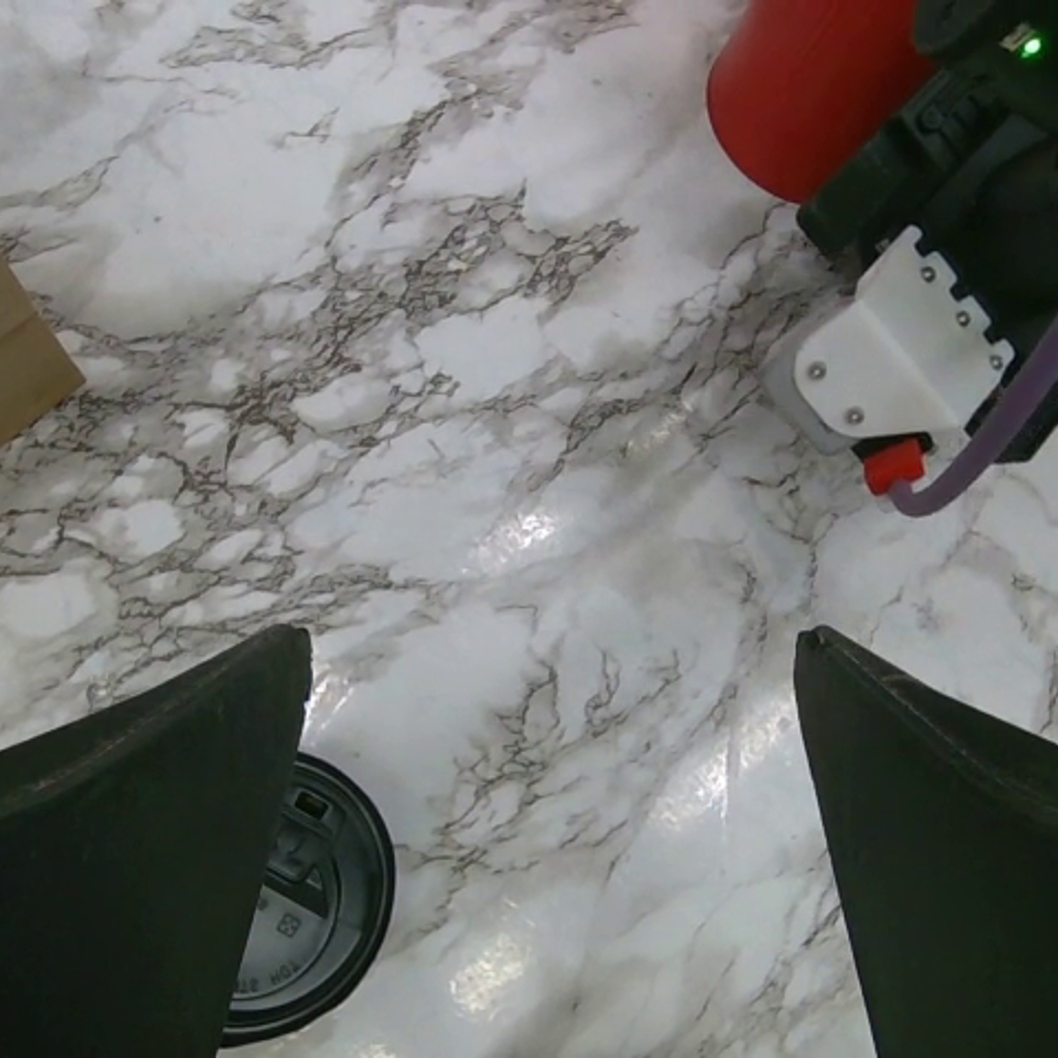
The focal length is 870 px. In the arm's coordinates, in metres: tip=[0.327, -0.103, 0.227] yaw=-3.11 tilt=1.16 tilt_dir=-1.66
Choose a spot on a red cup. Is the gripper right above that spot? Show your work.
Red cup: at (807, 78)
Going straight down, the gripper lands at: (435, 724)
Offset right in the picture ≈ 0.145 m
Offset up in the picture ≈ 0.280 m
Picture right, in the arm's axes = (cos(yaw), sin(yaw)) = (cos(-3.11), sin(-3.11)) = (-1.000, -0.032)
Picture up, in the arm's axes = (-sin(yaw), cos(yaw)) = (0.032, -1.000)
Move = offset right * picture right + offset up * picture up = 0.145 * (-1.000, -0.032) + 0.280 * (0.032, -1.000) = (-0.136, -0.285) m
Target = tip + move = (0.327, -0.103) + (-0.136, -0.285) = (0.191, -0.388) m
Length of the move = sqrt((-0.136)^2 + (-0.285)^2) = 0.316 m
Lined up (within 0.02 m)? 0.316 >= 0.02, so no
